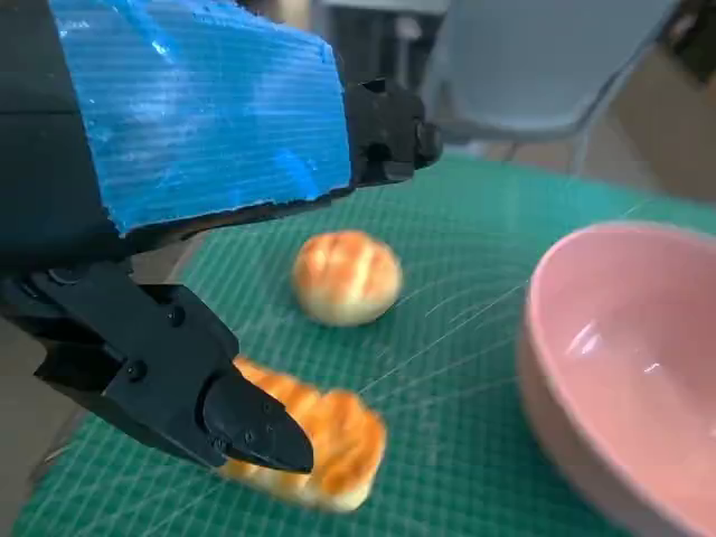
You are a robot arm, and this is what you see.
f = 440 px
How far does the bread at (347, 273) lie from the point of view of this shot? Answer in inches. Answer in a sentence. The range from the camera to the bread at (347, 273) is 11.7 in.
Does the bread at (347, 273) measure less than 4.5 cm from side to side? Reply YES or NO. NO
